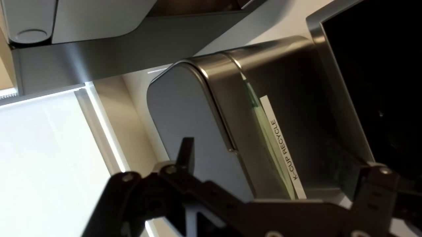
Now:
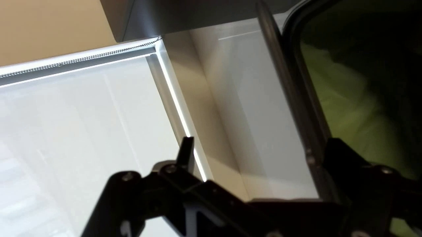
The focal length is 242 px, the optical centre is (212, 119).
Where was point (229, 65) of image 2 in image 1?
hidden
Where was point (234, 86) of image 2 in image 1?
hidden
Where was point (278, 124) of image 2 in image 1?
hidden
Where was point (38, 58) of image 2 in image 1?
out of view
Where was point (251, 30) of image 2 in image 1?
hidden
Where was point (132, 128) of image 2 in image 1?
[58, 162]
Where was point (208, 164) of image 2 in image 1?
hidden
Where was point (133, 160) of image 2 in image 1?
[60, 194]
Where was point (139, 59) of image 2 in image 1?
[67, 93]
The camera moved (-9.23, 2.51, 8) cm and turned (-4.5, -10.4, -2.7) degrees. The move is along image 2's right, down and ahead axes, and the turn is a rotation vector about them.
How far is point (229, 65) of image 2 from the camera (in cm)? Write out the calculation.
In image 1: hidden, so can't triangulate
Depth by eye ≈ 71.6 cm
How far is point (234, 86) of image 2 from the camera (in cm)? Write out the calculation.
In image 1: hidden, so can't triangulate
Depth by eye ≈ 72.6 cm
